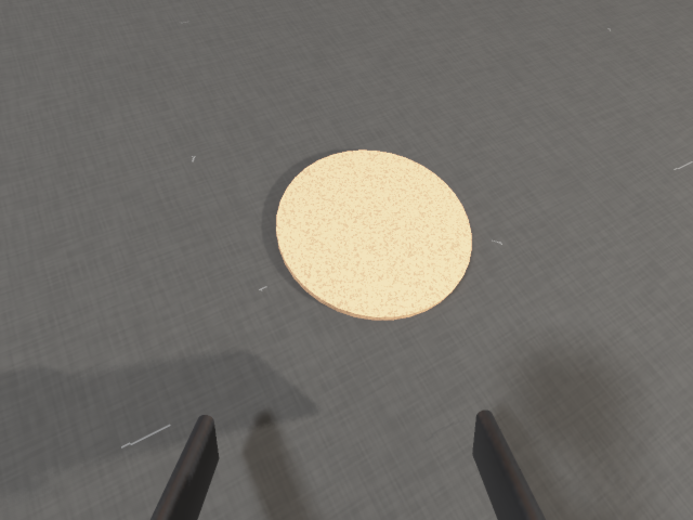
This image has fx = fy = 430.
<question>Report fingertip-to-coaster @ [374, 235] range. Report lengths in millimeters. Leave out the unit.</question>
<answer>102</answer>
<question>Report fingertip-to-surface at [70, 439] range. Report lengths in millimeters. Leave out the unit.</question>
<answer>106</answer>
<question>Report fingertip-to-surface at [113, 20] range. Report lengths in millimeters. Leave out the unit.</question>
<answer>298</answer>
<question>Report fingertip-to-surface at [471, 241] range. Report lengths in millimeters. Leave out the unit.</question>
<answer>122</answer>
